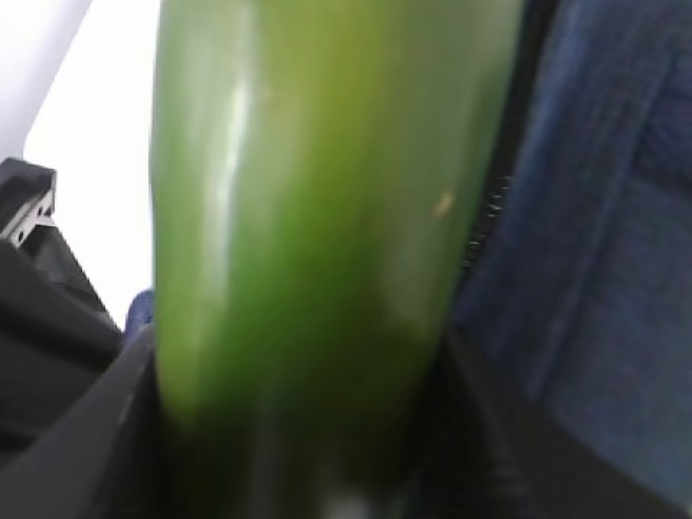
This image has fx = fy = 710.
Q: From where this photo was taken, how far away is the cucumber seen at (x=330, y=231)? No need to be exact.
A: approx. 3 in
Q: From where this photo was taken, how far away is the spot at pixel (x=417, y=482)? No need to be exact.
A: approx. 4 in
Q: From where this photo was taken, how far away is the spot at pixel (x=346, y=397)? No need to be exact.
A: approx. 4 in
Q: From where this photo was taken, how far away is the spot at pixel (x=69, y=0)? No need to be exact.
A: approx. 25 in
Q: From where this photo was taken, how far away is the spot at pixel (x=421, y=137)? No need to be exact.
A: approx. 3 in
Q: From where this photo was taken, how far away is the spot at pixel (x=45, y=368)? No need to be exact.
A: approx. 7 in
